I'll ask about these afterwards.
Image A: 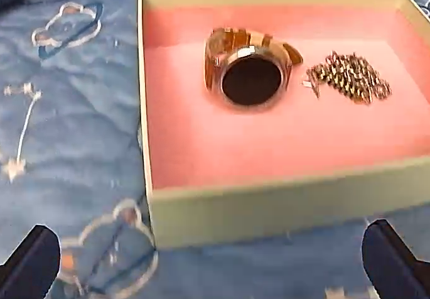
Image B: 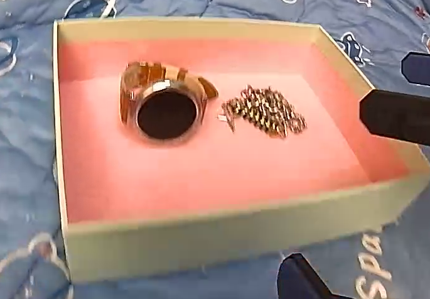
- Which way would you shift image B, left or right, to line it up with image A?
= right
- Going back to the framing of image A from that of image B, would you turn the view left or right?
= left
